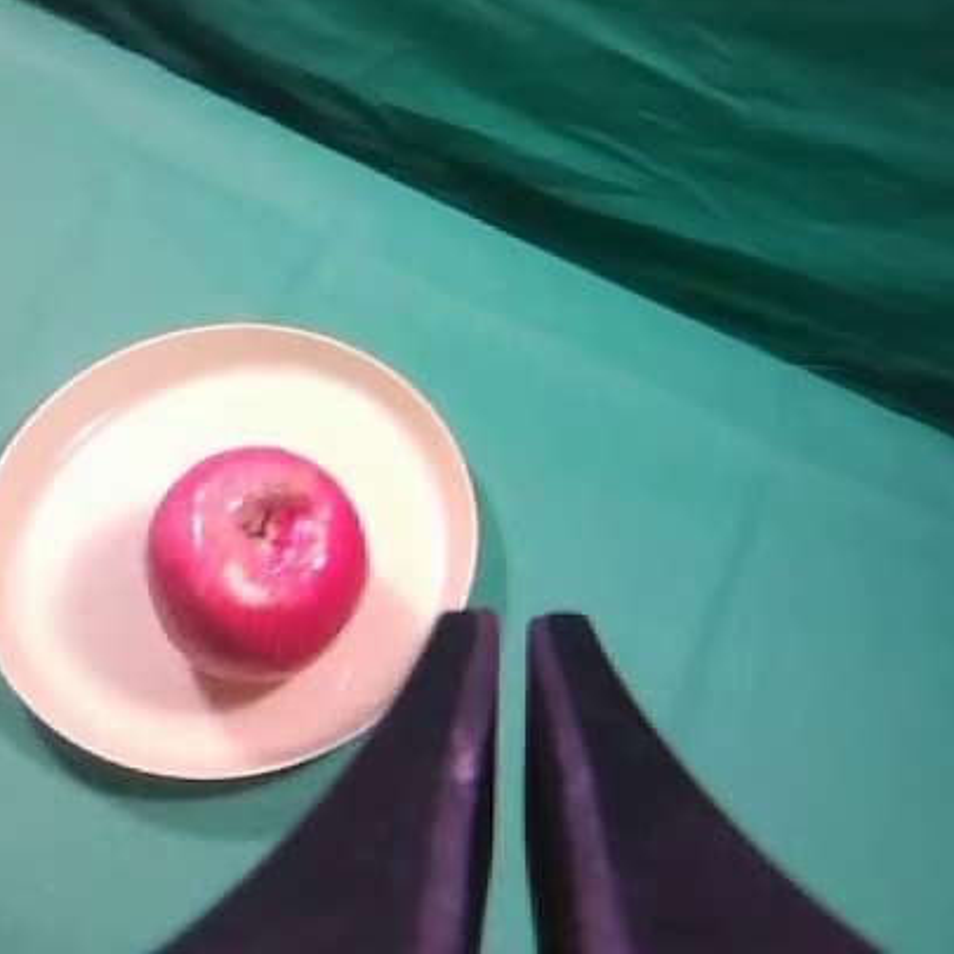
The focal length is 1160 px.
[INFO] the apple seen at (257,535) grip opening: 7.3 cm
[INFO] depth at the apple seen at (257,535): 38.8 cm
